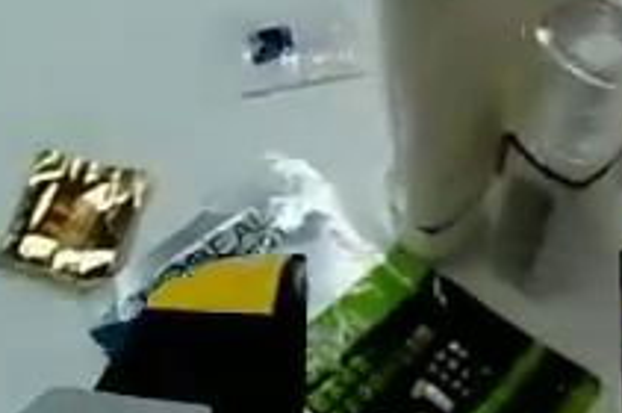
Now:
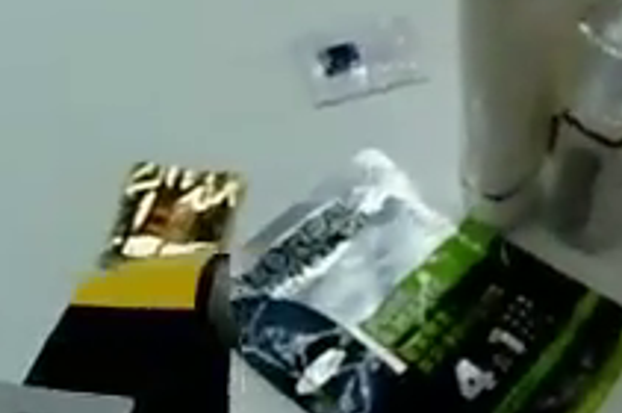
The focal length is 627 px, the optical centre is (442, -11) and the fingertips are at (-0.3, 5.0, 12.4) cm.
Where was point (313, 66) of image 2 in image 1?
[242, 51]
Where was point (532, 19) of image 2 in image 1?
[479, 13]
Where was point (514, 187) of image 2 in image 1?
[451, 217]
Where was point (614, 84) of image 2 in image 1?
[575, 111]
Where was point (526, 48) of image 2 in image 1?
[469, 48]
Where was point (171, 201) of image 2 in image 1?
[73, 197]
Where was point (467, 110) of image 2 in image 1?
[393, 115]
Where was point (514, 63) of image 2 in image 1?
[453, 64]
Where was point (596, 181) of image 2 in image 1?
[549, 221]
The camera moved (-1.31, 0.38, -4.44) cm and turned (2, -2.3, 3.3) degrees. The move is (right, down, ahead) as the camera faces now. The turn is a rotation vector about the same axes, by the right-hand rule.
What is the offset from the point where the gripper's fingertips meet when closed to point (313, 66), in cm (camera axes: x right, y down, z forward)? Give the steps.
Match in image 1: (242, 51)
Lens distortion: too large to triangulate
Estimated depth ≈ 35.5 cm
Right of the camera = (x − centre x) × depth / focal length = (313 − 442) × 35.5 / 627 = -7.3 cm
Down from the camera = (y − centre y) × depth / focal length = (66 − (-11)) × 35.5 / 627 = 4.4 cm
Offset = (right, down, depth) − fingertips = (-7.3, 4.4, 35.5) − (-0.3, 5.0, 12.4) = (-7.0, -0.6, 23.1) cm
Would closing now pinch that exact spot? no
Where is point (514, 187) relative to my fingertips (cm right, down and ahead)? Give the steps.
Match in image 1: (451, 217)
Lens distortion: small
Corrected for the turn = (451, 217) rotated by (-2, 2.3, -3.3) degrees = (490, 241)
Shift in y = 241 − 187 = 54 px
Pixels from centre = 241 − (-11) = 252 px
Depth = (focal length × move down − pixels from centre × move ahead) / shift = (627 × 0.38 − 252 × (-4.44)) / 54 = (238.26 − (-1118.88)) / 54 = 1357.14 / 54 = 25.1 cm
Right of the camera ≈ 3.0 cm
Down from the camera ≈ 8.3 cm
Offset = (right, down, depth) − fingertips = (3.0, 8.3, 25.1) − (-0.3, 5.0, 12.4) = (3.3, 3.3, 12.7) cm
Would closing now pinch that exact spot? no
